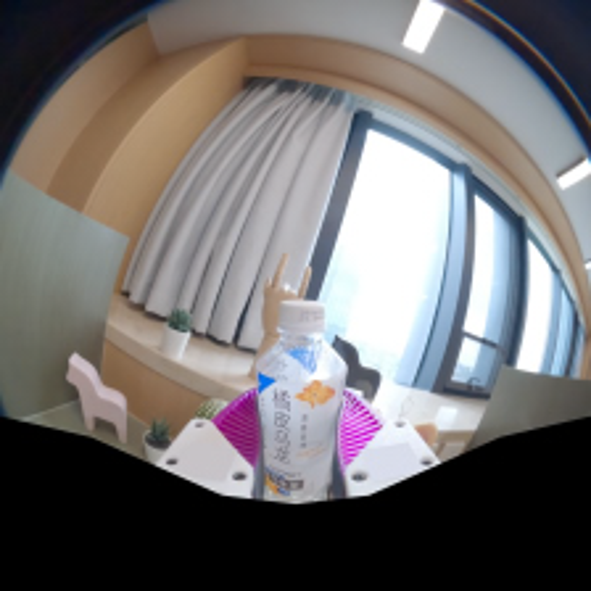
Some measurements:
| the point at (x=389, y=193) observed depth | 109 cm |
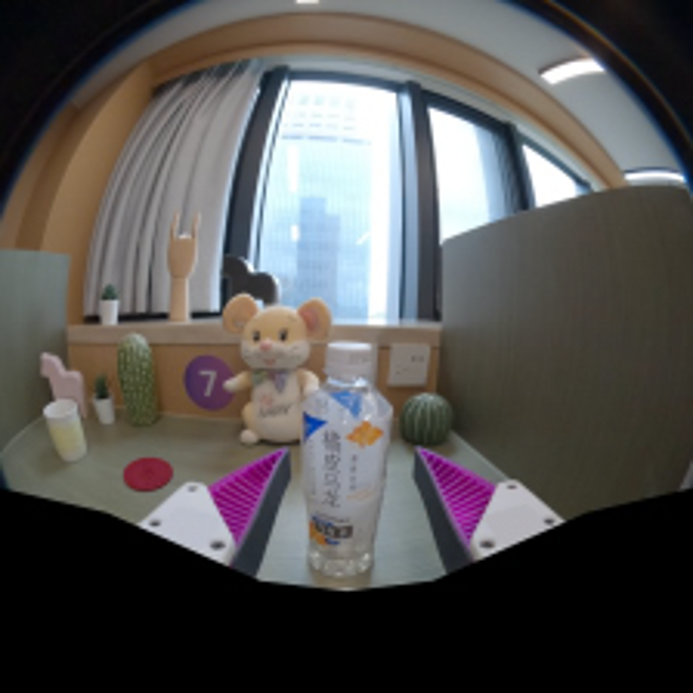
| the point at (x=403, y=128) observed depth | 107 cm |
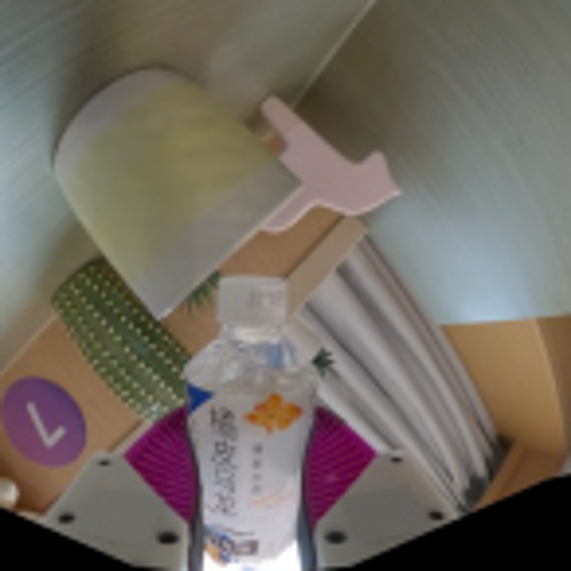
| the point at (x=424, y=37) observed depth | 22 cm |
